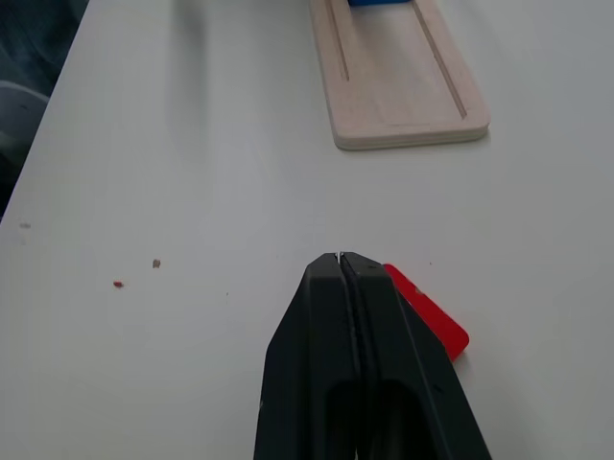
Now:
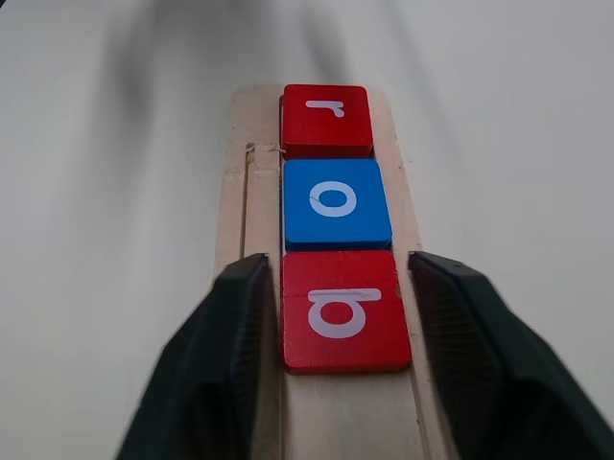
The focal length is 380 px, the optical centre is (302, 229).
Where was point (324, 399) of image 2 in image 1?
[398, 106]
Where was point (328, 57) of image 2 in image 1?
out of view
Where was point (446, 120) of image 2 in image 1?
out of view
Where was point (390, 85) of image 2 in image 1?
out of view
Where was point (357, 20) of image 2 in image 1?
out of view
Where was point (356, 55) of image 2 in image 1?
out of view
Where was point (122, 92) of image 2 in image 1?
out of view
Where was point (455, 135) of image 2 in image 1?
out of view
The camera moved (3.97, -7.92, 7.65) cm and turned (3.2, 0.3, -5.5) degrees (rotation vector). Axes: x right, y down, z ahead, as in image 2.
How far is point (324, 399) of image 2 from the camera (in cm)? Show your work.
In image 1: (398, 106)
Lens distortion: small
With the camera's turn undone = (398, 106) rotated by (-3.2, -0.3, 5.5) degrees = (405, 139)
Shift in y = 139 - 399 = -260 px
Pixels from centre = 139 - 229 = -90 px
Depth = (focal length × move down - pixels from centre × move ahead) / shift = (380 × (-7.92) - (-90) × 7.65) / (-260) = (-3009.6 - (-688.5)) / (-260) = -2321.1 / (-260) = 8.9 cm
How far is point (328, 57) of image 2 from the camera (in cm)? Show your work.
In image 1: out of view, so can't triangulate
Estimated depth ≈ 17.4 cm
